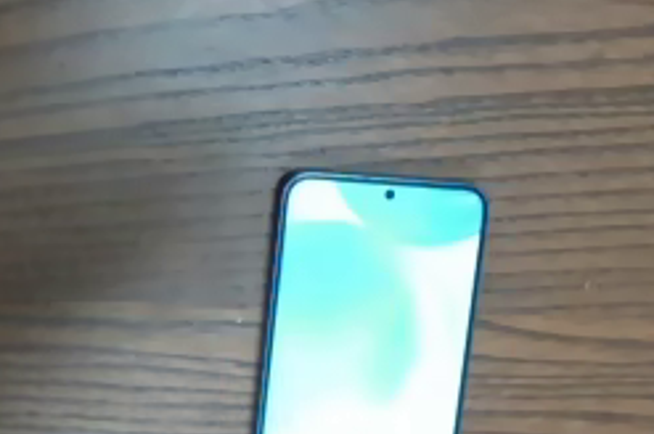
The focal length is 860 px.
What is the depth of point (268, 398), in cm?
29.8
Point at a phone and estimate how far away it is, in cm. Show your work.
Location: (377, 236)
Edge pixels: (263, 385), (458, 405)
Span in pixels = sqrt((458 - 263)^2 + (405 - 385)^2) = 196 px
Real span ≈ 7.3 cm
Distance from the camera = focal length * real span / span in pixels = 860 * 7.3 / 196 = 32.0 cm
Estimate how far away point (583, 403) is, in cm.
33.9
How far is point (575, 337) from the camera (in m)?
0.333
